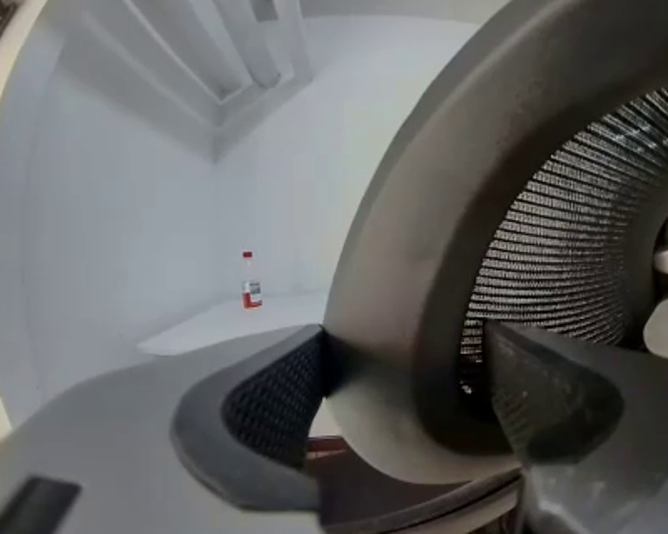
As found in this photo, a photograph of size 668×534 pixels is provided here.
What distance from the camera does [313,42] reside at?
3.716 feet

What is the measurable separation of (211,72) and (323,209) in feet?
3.038

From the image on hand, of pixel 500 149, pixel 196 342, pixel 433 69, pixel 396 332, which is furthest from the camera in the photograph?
pixel 433 69

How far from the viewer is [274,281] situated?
1.255 metres

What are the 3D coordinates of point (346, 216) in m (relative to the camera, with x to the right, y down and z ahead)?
(0.055, -0.241, 1.197)

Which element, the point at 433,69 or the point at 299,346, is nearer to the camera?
the point at 299,346

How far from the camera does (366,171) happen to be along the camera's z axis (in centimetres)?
116.5

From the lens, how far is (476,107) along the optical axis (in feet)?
0.151

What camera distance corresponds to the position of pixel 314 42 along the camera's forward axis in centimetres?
113.0

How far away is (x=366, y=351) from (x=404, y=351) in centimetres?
1.2

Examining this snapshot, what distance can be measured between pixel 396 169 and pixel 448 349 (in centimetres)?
5.8

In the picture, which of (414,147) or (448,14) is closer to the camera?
(414,147)

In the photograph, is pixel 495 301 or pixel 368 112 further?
pixel 368 112

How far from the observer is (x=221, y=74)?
105.8cm

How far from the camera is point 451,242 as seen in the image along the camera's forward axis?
61 mm

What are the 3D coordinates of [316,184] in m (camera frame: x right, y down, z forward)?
(-0.095, -0.396, 1.198)

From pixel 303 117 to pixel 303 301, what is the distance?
2.969ft

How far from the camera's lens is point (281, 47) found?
1049 millimetres

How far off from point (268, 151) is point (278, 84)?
0.402 metres

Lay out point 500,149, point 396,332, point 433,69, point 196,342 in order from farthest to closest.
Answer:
point 433,69, point 196,342, point 396,332, point 500,149

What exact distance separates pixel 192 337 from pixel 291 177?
817mm

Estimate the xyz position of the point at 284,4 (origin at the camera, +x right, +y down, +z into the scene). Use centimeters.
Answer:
(-25.3, -93.1, 63.3)

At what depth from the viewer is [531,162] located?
0.048m
